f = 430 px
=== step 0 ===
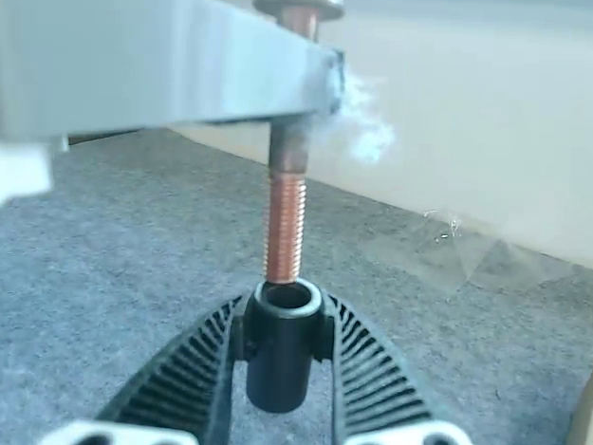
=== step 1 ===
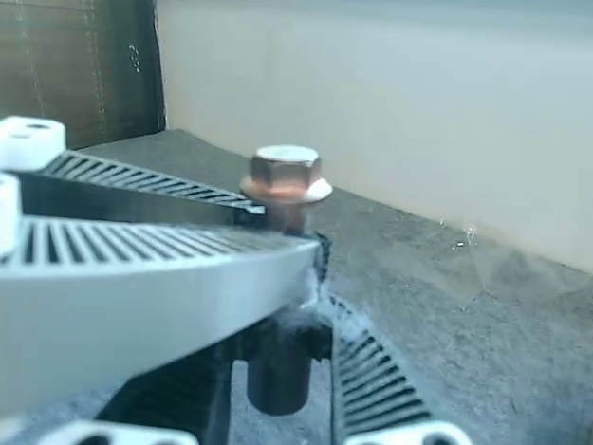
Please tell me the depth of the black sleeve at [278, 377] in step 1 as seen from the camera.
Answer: 11.4 cm.
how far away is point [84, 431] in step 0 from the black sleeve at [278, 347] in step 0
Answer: 5.2 cm.
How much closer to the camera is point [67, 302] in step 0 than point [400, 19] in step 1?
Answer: 10.8 cm.
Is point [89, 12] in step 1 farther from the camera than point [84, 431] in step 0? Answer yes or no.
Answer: Yes.
